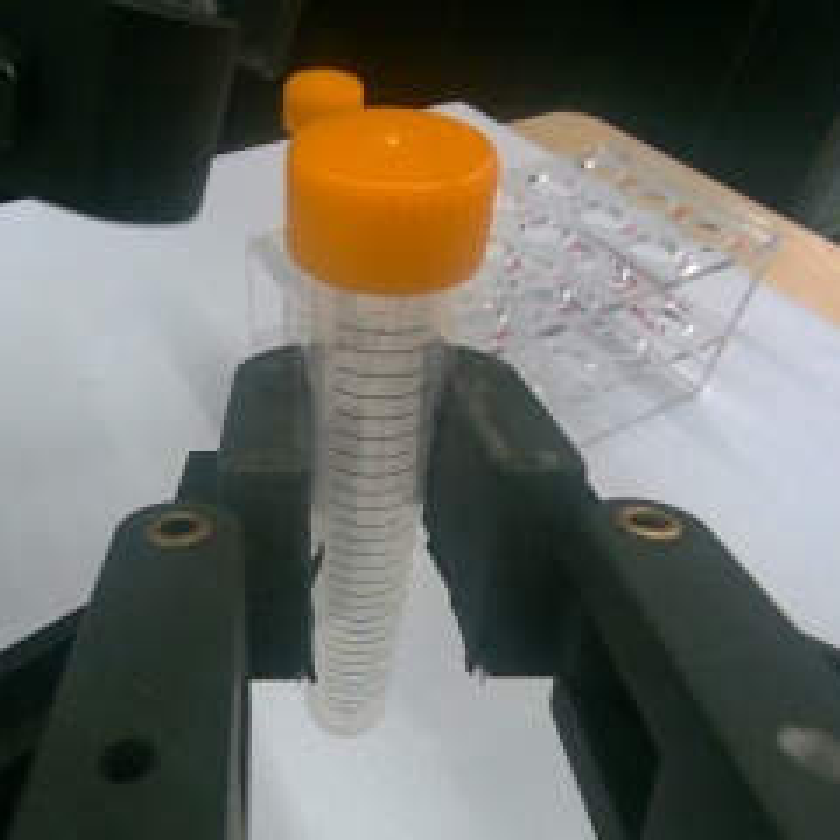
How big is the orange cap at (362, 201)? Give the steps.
Actual span ≈ 1.9 cm
Edges: (288, 201), (491, 201)
Span in the image = 491 - 288 = 203 px
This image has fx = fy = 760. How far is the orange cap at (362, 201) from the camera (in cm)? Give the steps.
Distance = focal length × actual span / span in the image = 760 × 1.9 / 203 = 7.1 cm
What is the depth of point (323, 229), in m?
0.07
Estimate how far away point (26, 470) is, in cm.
26.2
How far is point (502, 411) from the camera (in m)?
0.08
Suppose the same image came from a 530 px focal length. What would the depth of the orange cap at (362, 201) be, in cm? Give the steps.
Distance = focal length × actual span / span in the image = 530 × 1.9 / 203 = 5.0 cm
